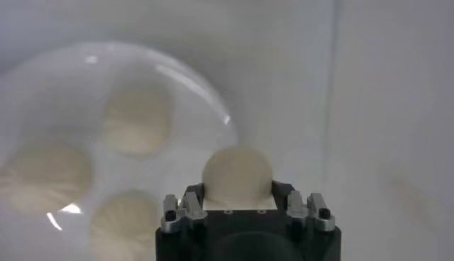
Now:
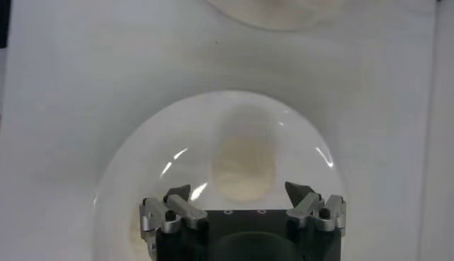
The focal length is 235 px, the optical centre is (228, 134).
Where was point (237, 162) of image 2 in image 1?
[131, 116]
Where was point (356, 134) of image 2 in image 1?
[258, 97]
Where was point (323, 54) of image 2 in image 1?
[225, 19]
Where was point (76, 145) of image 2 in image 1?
out of view
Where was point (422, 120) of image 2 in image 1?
[323, 88]
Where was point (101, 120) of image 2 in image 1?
out of view
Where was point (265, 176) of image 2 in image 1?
[162, 131]
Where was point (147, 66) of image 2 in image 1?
[26, 12]
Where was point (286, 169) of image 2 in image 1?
[184, 125]
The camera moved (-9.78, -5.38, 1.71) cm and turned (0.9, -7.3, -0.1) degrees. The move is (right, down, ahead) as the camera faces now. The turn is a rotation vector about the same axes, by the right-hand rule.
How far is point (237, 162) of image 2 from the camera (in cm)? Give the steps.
In image 1: (131, 116)
Lens distortion: small
With the camera's turn undone = (131, 116) rotated by (-0.9, 7.3, 0.1) degrees = (165, 120)
Disparity in x = 165 - 237 = -72 px
Pixels from centre = 165 - 228 = -63 px
Depth = (focal length * move right - pixels from centre * move ahead) / disparity = (235 * (-9.78) - (-63) * 1.71) / (-72) = (-2298.3 - (-107.73)) / (-72) = -2190.57 / (-72) = 30.4 cm
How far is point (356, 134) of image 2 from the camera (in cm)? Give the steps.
In image 1: (258, 97)
Lens distortion: small
With the camera's turn undone = (258, 97) rotated by (-0.9, 7.3, 0.1) degrees = (289, 100)
Disparity in x = 289 - 356 = -67 px
Pixels from centre = 289 - 228 = 61 px
Depth = (focal length * move right - pixels from centre * move ahead) / disparity = (235 * (-9.78) - 61 * 1.71) / (-67) = (-2298.3 - 104.31) / (-67) = -2402.61 / (-67) = 35.9 cm
